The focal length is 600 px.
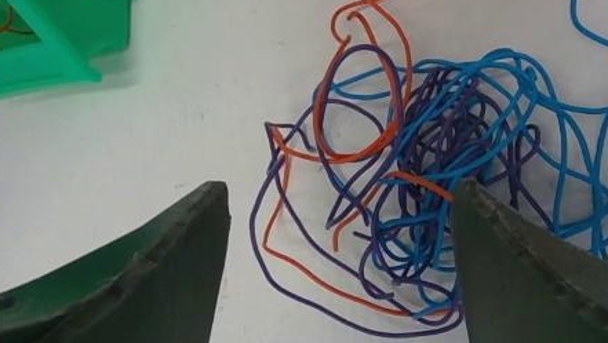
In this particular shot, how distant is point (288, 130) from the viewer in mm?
278

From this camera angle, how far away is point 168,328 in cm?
10.1

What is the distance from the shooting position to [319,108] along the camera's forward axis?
265 mm

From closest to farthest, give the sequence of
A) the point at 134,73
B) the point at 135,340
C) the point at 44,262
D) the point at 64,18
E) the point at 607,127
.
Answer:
the point at 135,340 → the point at 607,127 → the point at 64,18 → the point at 134,73 → the point at 44,262

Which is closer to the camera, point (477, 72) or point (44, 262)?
point (477, 72)

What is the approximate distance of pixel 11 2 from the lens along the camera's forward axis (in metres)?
0.280

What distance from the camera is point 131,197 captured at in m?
0.337

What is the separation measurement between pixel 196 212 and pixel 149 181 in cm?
21.9

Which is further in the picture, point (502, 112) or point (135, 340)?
point (502, 112)

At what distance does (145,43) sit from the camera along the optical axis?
1.103 feet

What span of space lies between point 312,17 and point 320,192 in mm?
81

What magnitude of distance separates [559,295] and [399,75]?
7.00 inches

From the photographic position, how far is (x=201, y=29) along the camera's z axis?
0.312m

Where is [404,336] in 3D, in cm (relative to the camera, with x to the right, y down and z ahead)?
(4.1, 6.6, 24.2)

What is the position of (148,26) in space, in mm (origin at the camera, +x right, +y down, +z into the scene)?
(-87, -82, 335)

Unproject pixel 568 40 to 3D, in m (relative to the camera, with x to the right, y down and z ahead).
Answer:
(0.097, -0.048, 0.208)

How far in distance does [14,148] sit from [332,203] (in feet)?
0.814

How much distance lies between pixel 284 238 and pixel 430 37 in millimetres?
112

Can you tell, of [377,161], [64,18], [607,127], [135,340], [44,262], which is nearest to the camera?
[135,340]

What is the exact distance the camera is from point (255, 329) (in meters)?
0.285

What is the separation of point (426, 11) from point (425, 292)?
0.114 m

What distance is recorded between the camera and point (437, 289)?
0.232m

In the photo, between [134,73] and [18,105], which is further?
[18,105]
